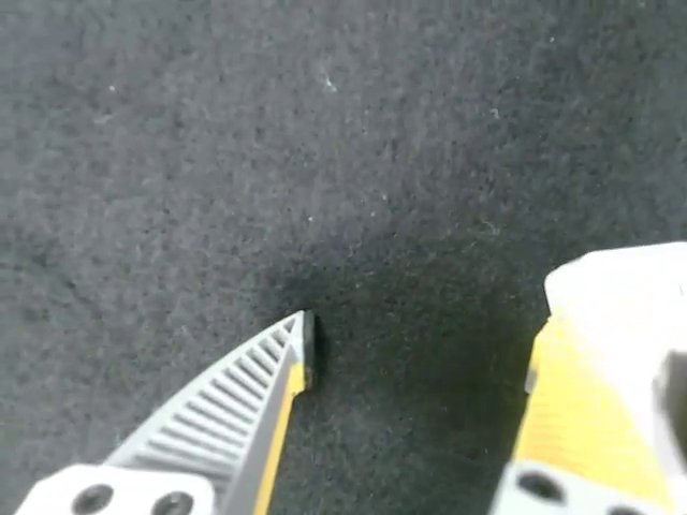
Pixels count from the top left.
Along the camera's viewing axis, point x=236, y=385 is 10 cm out.
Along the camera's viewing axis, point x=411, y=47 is 11 cm out.
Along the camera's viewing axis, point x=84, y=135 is 11 cm out.
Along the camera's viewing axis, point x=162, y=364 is 11 cm out.
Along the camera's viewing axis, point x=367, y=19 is 11 cm out.
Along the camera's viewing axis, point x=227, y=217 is 11 cm out.
